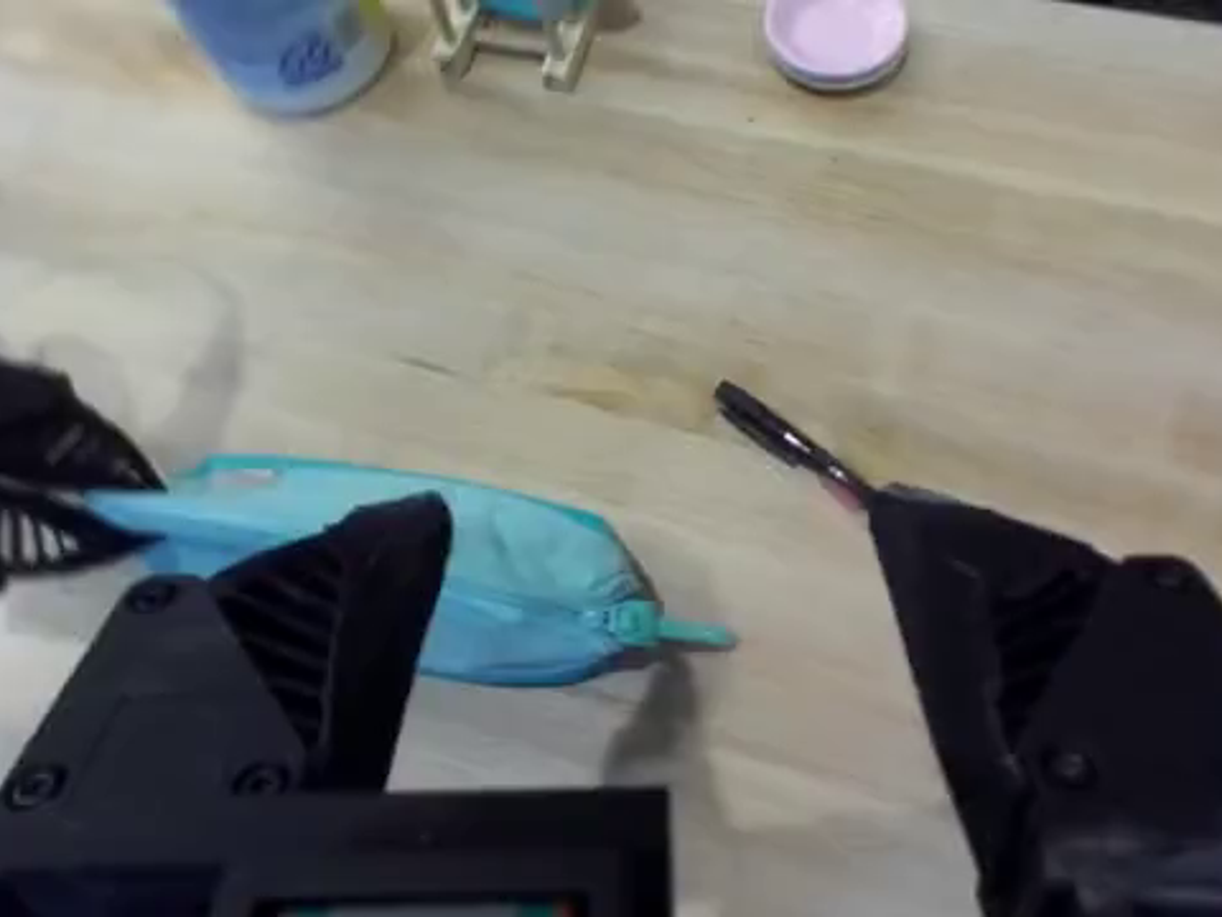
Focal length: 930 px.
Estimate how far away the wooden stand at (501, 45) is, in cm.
54.6
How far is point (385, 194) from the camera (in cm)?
53.1
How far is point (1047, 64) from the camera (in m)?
0.522
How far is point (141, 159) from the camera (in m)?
0.557
